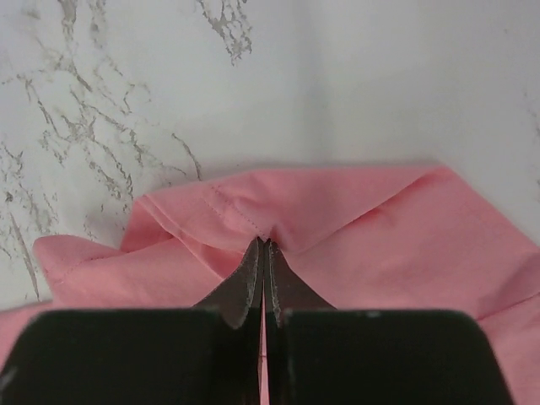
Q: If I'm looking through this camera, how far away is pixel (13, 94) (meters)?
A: 0.176 m from the camera.
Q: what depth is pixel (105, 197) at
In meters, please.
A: Pixel (105, 197) sits about 0.176 m away.
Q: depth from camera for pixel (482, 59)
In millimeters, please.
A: It's about 137 mm away.
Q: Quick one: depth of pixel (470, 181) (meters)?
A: Estimated at 0.145 m.
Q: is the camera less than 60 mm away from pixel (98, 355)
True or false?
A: true
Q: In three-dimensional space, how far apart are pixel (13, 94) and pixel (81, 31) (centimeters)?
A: I get 5.3 cm.
